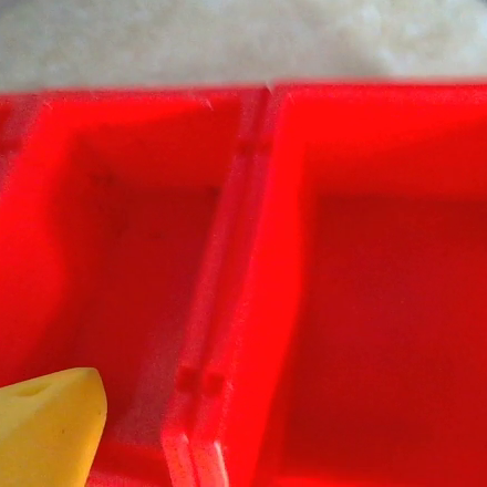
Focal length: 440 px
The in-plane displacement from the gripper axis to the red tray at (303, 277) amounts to 1 millimeter to the right and 45 millimeters down.
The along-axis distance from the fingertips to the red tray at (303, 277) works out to 116 millimeters.
